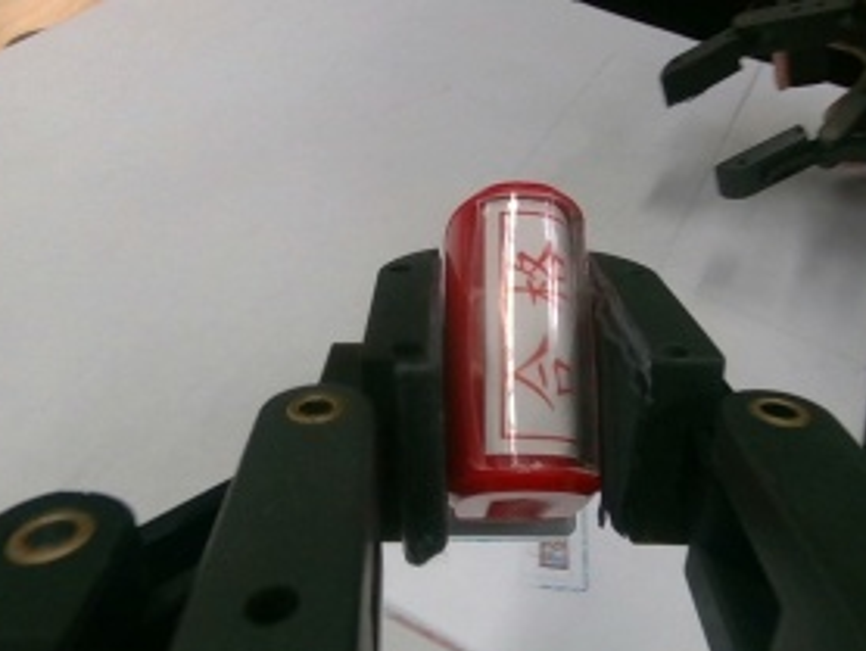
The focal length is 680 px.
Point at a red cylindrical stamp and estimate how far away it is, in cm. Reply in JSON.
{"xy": [521, 394], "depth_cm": 9.6}
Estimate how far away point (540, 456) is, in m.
0.094
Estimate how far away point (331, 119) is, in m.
0.380
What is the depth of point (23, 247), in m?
0.299
